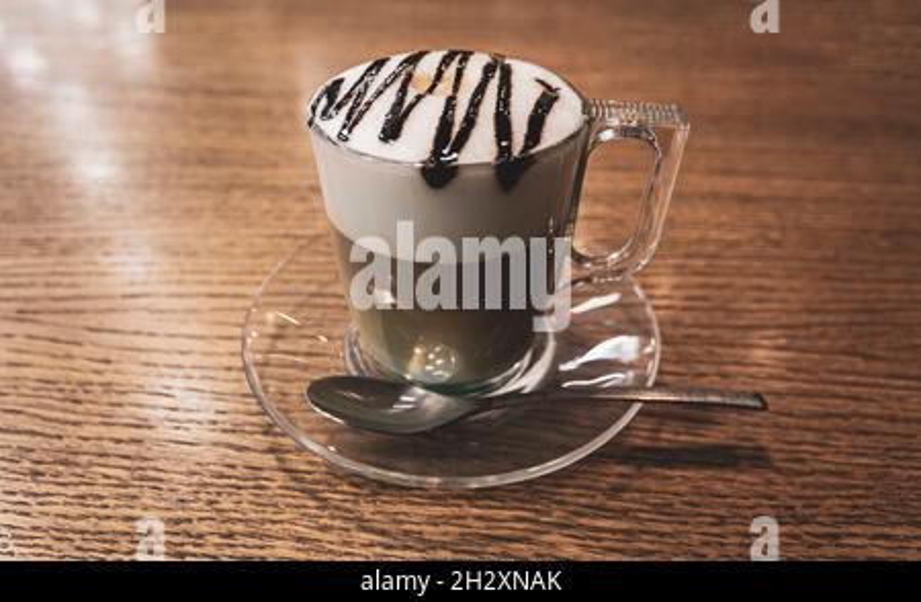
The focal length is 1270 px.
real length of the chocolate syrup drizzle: 6.7 centimeters
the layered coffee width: 7.6 centimeters
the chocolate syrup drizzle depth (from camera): 37.9 centimeters
